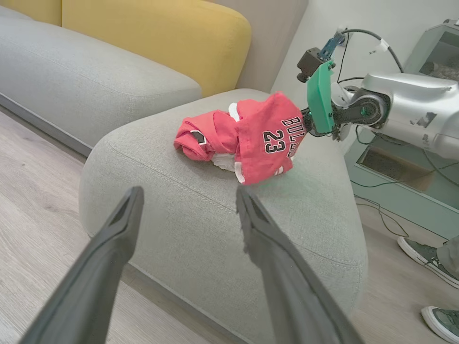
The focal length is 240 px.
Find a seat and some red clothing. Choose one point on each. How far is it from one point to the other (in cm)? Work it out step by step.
Seat: at (188, 248), depth ≈ 40.0 cm
Red clothing: at (255, 138), depth ≈ 36.9 cm
Difference across the image ≈ 21.2 cm
Depth difference = 40.0 - 36.9 = 3.1 cm
Distance = sqrt(difference across the image^2 + depth difference^2) = sqrt(21.2^2 + 3.1^2) = 21.4 cm
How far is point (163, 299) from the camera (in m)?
0.556
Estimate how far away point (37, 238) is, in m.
0.599
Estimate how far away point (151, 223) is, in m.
0.418
